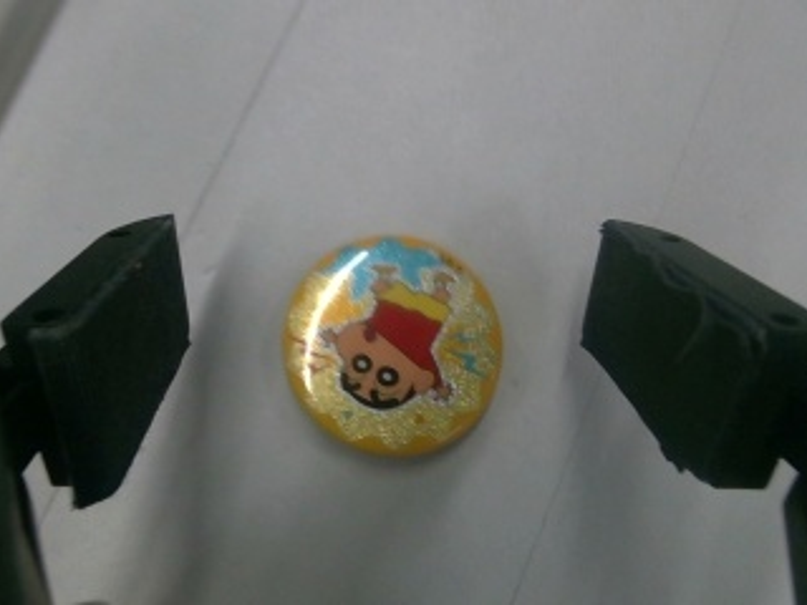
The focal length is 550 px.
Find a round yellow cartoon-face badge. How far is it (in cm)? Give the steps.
Location: (392, 334)
Edges: (393, 238), (393, 455)
Size in pixels = 455 − 238 = 217 px
Physical size ≈ 4.3 cm
Depth = focal length × physical size ÷ size in pixels = 550 × 4.3 ÷ 217 = 10.9 cm
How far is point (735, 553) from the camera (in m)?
0.110
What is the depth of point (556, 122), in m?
0.120
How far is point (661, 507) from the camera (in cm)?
11.1
